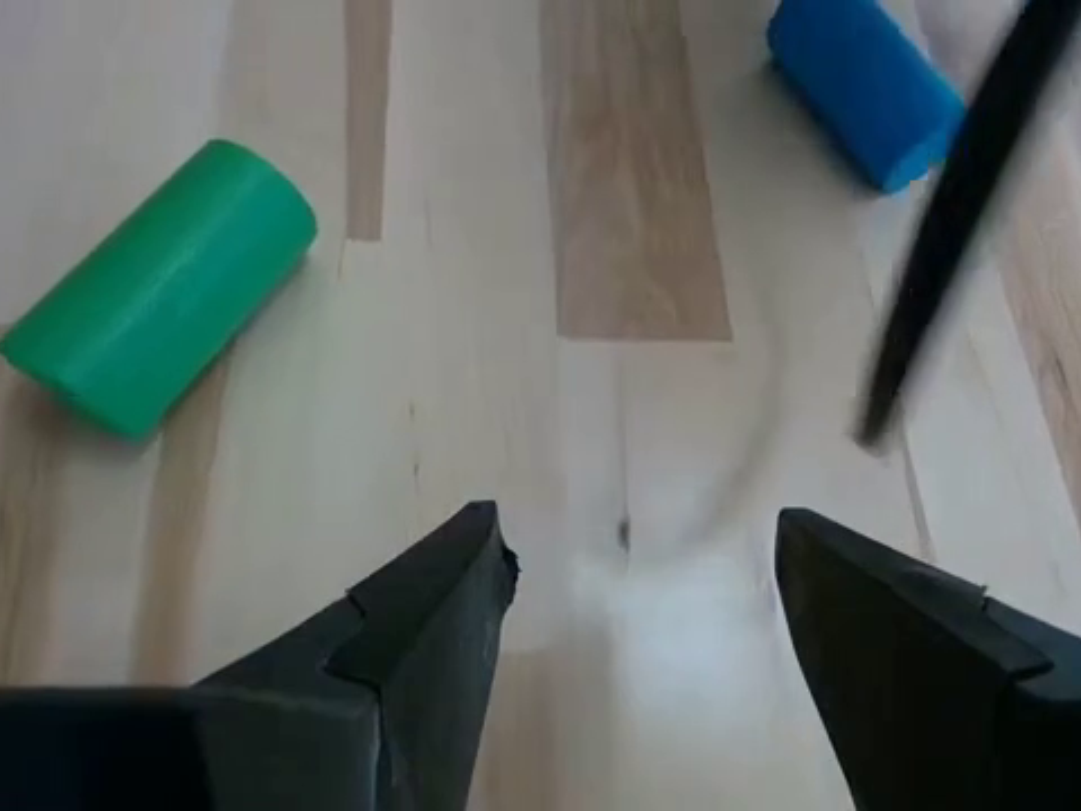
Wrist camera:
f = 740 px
Based on the photo, the length of the green cylinder block at 163,284 is estimated at six centimetres.
Measured in 3D, the distance from the blue cylinder block at 861,84 to the green cylinder block at 163,284 is eighteen centimetres.
